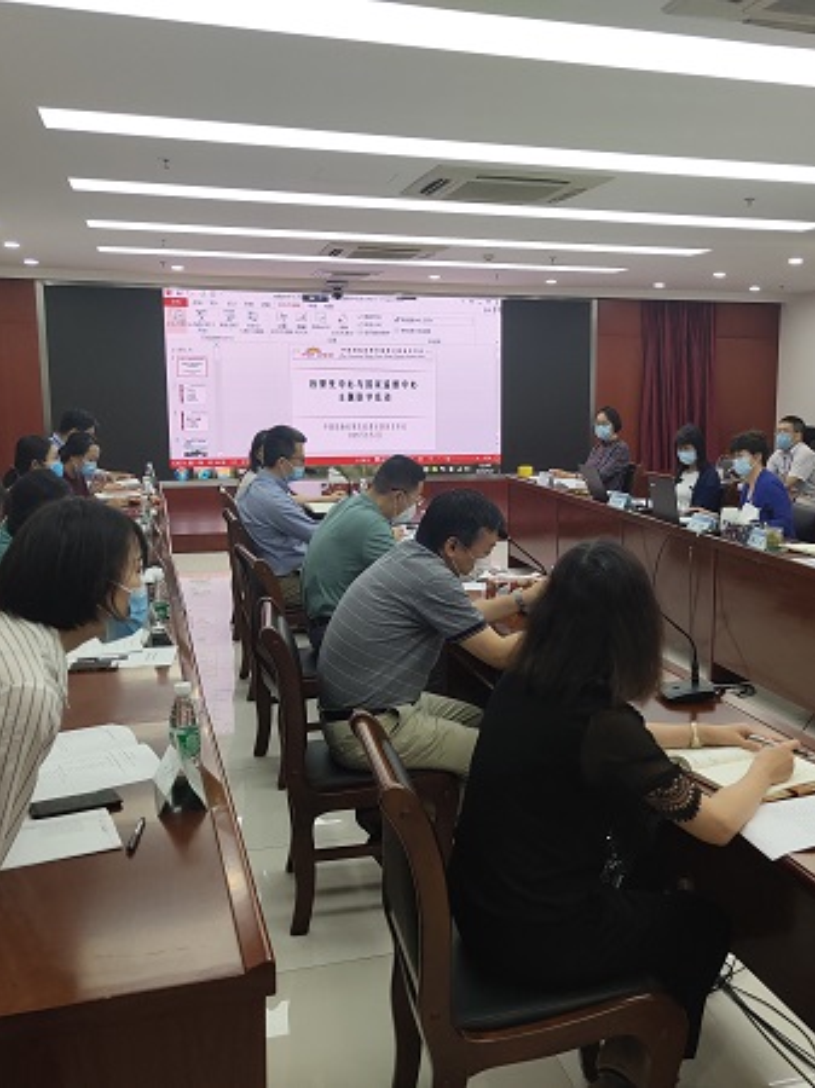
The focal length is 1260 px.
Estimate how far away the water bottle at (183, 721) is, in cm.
249.3
